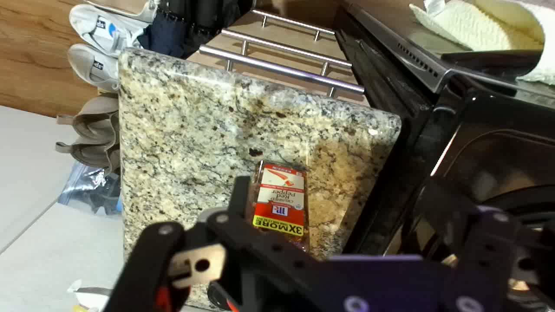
> Work out whether pixel <268, 125> or pixel <7, 101> is the more distant one.
pixel <7, 101>
> Looking from the camera, how much further away is pixel <37, 14> than pixel <471, 136>, in m?
0.827 metres
> Can you see whether pixel <94, 63> or pixel <48, 24> is farther from the camera?
pixel <48, 24>
> Tell me if pixel <41, 158> is beyond 2 metres from the camera.
no
> Please give distance of pixel <37, 14> from pixel <471, 136>. Report lengths in m.
1.358 metres
> Taking depth into account, what's the distance between pixel <7, 101> and pixel <41, 158>, in m?
0.408 metres
